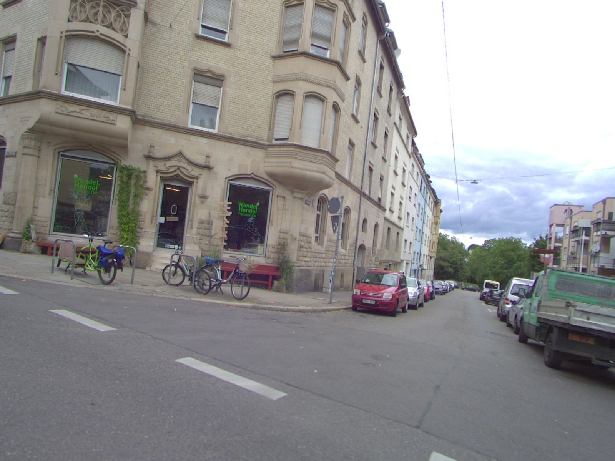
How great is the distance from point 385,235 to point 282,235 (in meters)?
17.7

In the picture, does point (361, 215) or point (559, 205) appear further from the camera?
point (559, 205)

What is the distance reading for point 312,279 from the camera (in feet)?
54.8

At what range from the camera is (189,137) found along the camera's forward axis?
1403 centimetres

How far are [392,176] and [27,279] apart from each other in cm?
2777

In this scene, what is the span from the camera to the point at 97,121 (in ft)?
40.0

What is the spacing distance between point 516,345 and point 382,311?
4.73 m

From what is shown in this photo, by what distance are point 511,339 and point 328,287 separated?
8.36 metres

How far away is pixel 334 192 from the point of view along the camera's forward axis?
1888 cm

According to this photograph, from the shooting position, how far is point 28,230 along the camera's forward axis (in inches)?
465

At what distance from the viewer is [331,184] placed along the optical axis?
52.0 feet

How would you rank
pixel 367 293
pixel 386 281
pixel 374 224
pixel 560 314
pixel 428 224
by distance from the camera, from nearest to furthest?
pixel 560 314, pixel 367 293, pixel 386 281, pixel 374 224, pixel 428 224

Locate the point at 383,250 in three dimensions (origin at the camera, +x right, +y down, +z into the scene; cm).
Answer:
(618, 155, 3099)

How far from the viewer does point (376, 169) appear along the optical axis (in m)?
26.4

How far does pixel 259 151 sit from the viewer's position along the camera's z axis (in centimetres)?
1490

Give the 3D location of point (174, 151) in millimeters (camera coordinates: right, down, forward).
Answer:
(-4865, -2780, 13836)

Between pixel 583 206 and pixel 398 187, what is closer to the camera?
pixel 398 187

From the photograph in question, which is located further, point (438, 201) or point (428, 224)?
point (438, 201)

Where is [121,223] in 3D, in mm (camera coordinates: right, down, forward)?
(-6461, -220, 13031)

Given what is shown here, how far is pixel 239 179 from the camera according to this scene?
14.8 metres

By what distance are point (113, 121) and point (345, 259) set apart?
1346 cm

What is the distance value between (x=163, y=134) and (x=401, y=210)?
93.8 ft

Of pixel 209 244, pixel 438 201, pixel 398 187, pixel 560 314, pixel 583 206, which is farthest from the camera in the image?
pixel 438 201
